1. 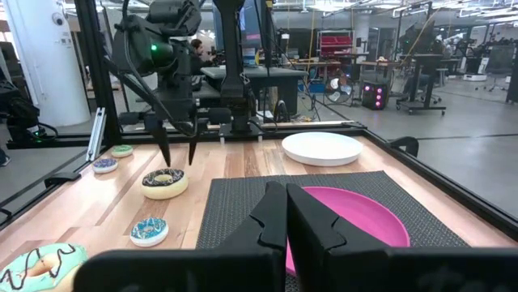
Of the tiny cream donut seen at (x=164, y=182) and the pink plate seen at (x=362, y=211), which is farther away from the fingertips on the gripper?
tiny cream donut
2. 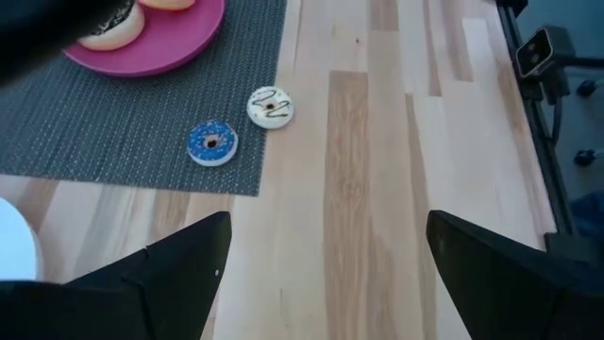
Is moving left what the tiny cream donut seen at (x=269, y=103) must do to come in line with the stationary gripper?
nope
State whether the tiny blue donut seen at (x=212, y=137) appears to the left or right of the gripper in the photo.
left
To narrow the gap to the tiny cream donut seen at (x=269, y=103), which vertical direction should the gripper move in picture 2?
up
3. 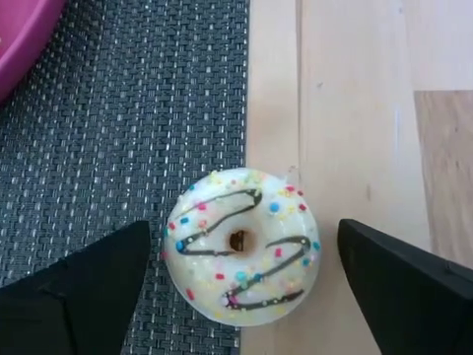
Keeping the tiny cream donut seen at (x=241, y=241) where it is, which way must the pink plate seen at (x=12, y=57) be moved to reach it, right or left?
right
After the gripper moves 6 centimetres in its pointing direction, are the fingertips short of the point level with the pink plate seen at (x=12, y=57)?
nope
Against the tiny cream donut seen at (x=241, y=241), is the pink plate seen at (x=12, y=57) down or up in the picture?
up
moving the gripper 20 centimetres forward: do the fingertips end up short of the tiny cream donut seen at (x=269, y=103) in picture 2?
yep
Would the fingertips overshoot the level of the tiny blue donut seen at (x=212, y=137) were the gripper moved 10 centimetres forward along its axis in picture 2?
nope
